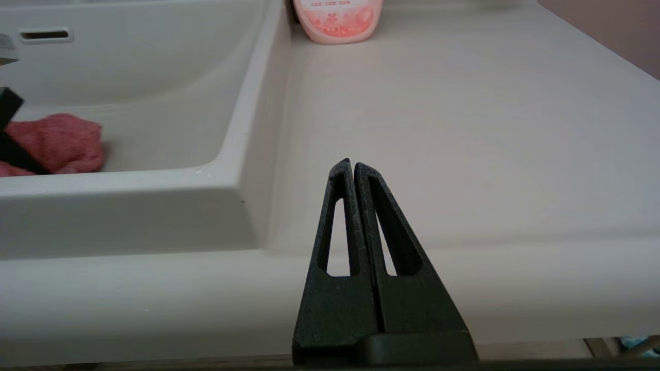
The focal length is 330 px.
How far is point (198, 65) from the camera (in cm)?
41.9
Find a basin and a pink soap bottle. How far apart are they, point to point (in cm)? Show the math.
Basin: at (166, 68), depth ≈ 42.1 cm
Pink soap bottle: at (337, 21), depth ≈ 39.0 cm
Offset across the image ≈ 22.3 cm
Depth offset = 42.1 - 39.0 = 3.1 cm
Total distance = √(offset across the image² + depth offset²) = √(22.3² + 3.1²) = 22.5 cm
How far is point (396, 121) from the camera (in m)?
0.297
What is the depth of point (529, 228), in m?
0.215
